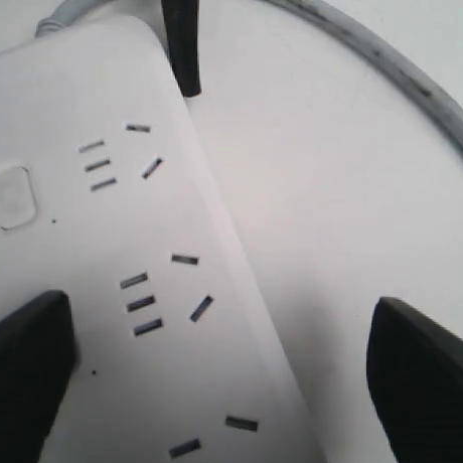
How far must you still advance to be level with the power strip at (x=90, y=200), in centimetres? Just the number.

1.9

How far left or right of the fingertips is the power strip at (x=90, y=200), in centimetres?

3.3 to the left

